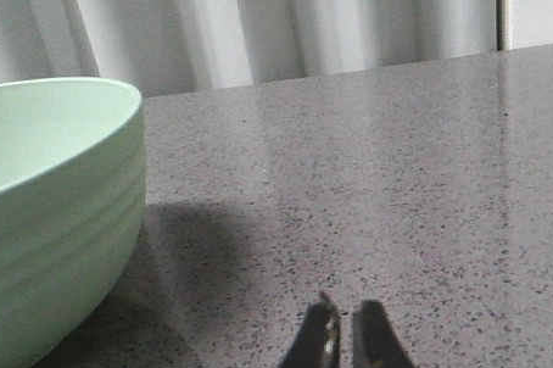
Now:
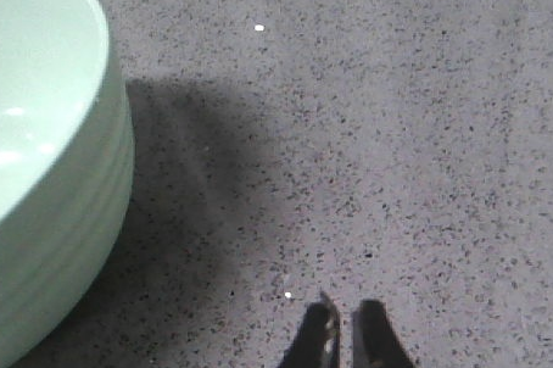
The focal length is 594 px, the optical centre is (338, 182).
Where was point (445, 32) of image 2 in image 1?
[422, 168]
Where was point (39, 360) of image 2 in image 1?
out of view
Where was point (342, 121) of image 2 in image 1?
[330, 224]
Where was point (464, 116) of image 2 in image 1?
[437, 219]
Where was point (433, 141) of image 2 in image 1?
[408, 236]
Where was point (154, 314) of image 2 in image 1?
[136, 362]
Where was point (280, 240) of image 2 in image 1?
[264, 305]
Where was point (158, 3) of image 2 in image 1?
[182, 158]
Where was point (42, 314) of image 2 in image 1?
[39, 306]
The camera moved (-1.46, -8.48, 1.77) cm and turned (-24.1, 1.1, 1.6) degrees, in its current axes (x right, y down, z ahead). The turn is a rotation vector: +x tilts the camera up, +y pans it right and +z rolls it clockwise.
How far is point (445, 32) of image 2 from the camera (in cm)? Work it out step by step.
In image 1: (422, 168)
Lens distortion: small
With the camera's turn undone = (422, 168) rotated by (24.1, -1.1, -1.6) degrees = (414, -103)
Shift in y = -103 − 32 = -135 px
Pixels from centre = -103 − 182 = -285 px
Depth = (focal length × move down − pixels from centre × move ahead) ÷ shift = (594 × (-8.48) − (-285) × 1.77) ÷ (-135) = (-5037.12 − (-504.45)) ÷ (-135) = -4532.67 ÷ (-135) = 33.6 cm
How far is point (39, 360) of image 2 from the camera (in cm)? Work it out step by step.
In image 1: out of view, so can't triangulate
Estimated depth ≈ 23.6 cm
